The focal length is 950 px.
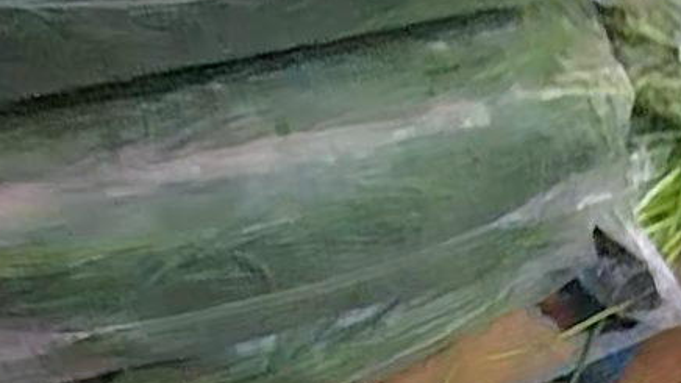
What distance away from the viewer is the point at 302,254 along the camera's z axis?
66.7 centimetres

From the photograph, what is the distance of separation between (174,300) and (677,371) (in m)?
0.602

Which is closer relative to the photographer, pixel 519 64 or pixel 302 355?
pixel 519 64

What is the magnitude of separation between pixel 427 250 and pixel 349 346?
0.147 metres

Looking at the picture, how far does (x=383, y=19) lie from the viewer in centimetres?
68.0

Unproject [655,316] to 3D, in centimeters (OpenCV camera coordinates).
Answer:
(29.7, 11.7, 86.5)

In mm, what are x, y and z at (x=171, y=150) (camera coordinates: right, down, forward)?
(-108, -25, 635)

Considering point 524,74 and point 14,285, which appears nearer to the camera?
point 14,285

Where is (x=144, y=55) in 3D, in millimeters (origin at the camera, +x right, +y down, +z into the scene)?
(-124, -86, 637)

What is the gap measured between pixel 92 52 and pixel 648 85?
458 mm

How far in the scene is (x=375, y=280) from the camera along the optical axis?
0.697 meters

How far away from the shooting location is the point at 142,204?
0.626 metres

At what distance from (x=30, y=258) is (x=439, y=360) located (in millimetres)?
399

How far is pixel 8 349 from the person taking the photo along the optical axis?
629mm

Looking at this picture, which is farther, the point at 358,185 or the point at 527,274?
the point at 527,274

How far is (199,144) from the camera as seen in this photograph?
64.2 cm

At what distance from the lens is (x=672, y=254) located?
0.921 meters

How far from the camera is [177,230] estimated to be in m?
0.628

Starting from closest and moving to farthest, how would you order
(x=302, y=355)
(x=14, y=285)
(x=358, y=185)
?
(x=14, y=285), (x=358, y=185), (x=302, y=355)

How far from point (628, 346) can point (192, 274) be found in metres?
0.456

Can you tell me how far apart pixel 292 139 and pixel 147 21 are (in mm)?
117

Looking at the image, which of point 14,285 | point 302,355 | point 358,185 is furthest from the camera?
point 302,355

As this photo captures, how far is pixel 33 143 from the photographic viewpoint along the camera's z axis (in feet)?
2.034
